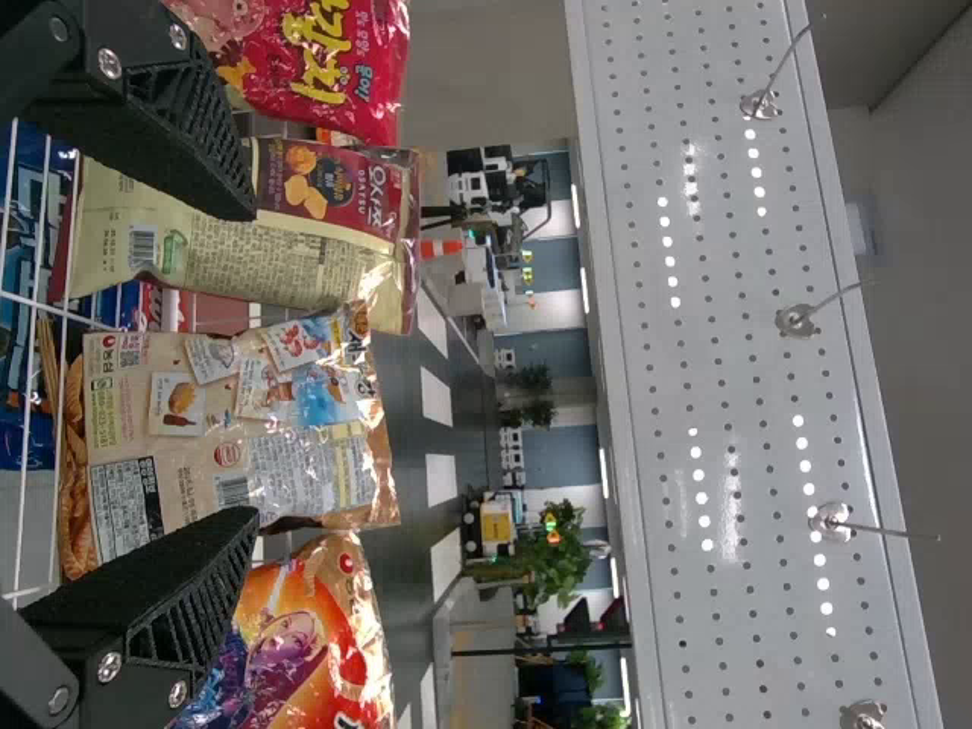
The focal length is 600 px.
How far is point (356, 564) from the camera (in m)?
0.436
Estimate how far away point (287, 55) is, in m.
0.456
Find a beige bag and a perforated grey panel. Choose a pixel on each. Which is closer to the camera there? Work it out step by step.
Beige bag: pixel (230, 433), depth ≈ 37.9 cm
Perforated grey panel: pixel (729, 365), depth ≈ 43.0 cm
Comparison: 37.9 < 43.0
Closer: beige bag
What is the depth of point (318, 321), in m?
0.428
